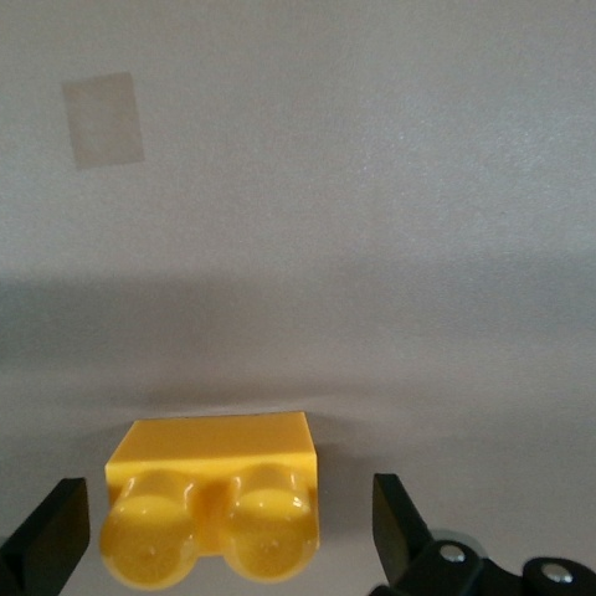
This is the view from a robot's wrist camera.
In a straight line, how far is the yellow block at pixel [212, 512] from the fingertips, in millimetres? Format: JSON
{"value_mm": 26}
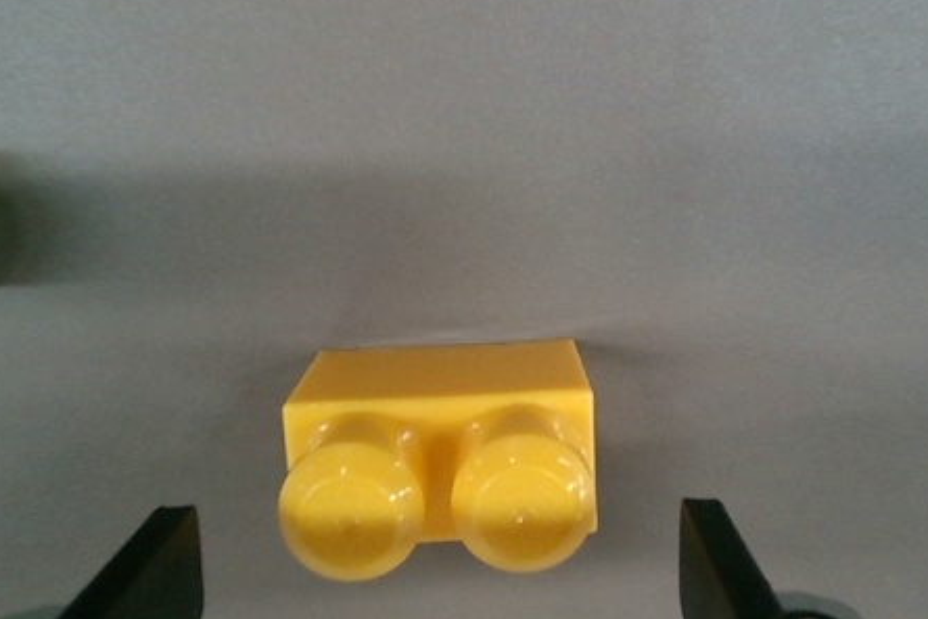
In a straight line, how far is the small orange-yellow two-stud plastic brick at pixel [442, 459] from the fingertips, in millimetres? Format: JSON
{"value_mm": 13}
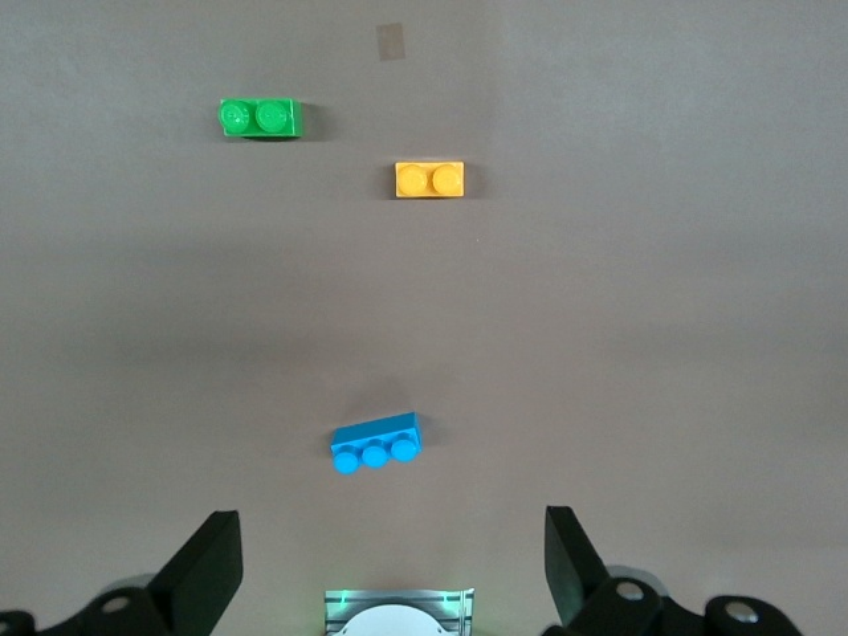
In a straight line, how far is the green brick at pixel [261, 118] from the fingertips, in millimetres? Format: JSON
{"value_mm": 389}
